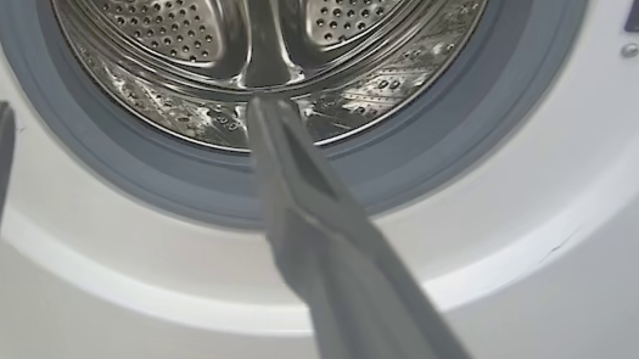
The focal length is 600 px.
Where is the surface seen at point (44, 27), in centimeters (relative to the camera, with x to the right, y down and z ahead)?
(-16.8, -9.3, 34.3)

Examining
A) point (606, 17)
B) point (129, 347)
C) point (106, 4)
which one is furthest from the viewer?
point (106, 4)

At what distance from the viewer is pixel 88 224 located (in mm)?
428

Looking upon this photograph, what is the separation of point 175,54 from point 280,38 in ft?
0.447

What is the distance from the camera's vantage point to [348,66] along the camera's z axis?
779 millimetres

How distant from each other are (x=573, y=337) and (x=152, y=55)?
1.728ft

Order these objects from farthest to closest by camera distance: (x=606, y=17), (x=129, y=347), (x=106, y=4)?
(x=106, y=4) > (x=129, y=347) > (x=606, y=17)

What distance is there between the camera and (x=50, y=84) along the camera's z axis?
0.359 m

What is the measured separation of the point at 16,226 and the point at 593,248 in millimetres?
385

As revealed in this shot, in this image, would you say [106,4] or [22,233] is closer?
[22,233]

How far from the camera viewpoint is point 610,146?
42.8 cm

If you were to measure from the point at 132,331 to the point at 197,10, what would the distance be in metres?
0.419

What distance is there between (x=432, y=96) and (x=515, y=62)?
7.5 cm

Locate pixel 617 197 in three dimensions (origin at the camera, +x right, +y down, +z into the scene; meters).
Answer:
(0.175, 0.008, 0.433)

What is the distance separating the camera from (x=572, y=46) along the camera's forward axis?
1.283ft

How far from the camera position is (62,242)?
0.433m

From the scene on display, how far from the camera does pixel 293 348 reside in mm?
488

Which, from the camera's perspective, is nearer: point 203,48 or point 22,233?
point 22,233

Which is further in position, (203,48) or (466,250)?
(203,48)

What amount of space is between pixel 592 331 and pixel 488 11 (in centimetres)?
23.8

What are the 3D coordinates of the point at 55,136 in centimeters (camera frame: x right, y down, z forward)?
(-17.6, -2.5, 38.5)

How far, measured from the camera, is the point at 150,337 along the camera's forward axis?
1.547 feet

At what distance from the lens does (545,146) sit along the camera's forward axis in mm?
428
